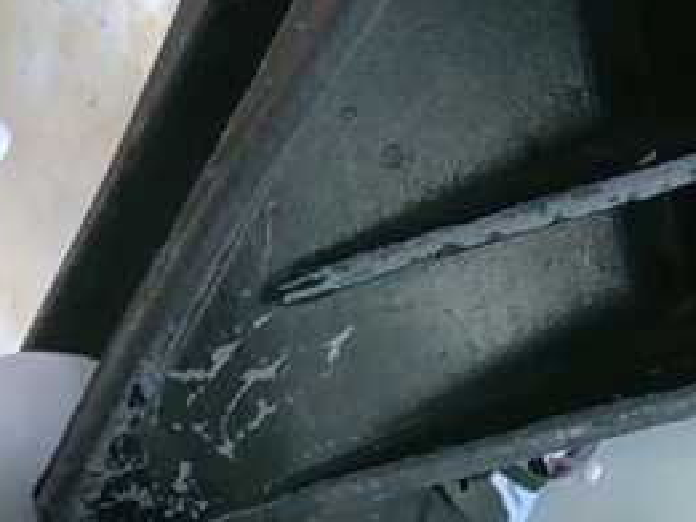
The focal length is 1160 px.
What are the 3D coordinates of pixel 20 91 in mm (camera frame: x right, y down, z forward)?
(-86, -45, 297)

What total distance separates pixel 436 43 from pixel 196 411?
4.2 centimetres

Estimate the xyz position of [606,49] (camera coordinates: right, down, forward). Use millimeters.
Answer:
(24, -20, 125)

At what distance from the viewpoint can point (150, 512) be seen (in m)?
0.12

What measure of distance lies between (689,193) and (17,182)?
206mm

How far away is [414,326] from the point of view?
4.85 inches

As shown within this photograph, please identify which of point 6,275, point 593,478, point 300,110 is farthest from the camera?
point 593,478

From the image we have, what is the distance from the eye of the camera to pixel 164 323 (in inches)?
4.41

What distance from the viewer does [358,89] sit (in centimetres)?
11.5

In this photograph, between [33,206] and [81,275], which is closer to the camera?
[81,275]

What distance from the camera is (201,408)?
0.12 metres

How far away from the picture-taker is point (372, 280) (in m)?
0.12

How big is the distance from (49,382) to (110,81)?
211 mm

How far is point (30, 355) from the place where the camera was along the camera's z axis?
130 millimetres

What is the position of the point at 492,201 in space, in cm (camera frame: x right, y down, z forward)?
(1.3, -0.6, 12.1)

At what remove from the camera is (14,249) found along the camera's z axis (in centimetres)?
29.5

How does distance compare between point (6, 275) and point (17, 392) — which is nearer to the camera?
point (17, 392)

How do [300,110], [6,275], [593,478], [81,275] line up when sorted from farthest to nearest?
[593,478], [6,275], [81,275], [300,110]

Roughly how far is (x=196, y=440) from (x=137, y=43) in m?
0.23

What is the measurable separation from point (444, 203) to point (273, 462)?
31 millimetres

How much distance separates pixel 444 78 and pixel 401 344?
0.03 metres

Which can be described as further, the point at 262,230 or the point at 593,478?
the point at 593,478

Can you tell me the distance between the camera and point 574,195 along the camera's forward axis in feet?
0.39
